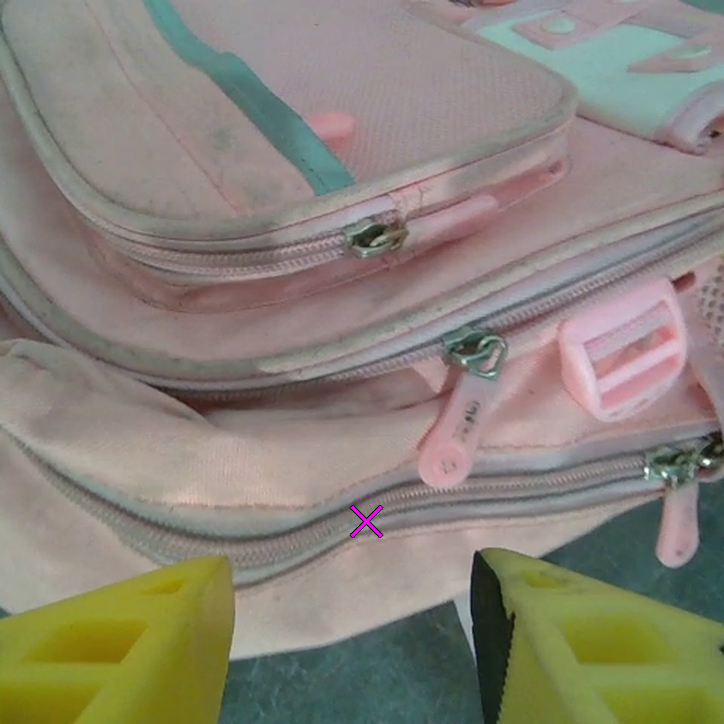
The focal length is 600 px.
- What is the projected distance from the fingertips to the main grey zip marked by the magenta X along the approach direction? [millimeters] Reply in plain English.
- Approx. 54 mm.
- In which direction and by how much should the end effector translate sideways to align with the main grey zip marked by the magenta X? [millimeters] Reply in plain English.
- Just about 4 mm to the right.
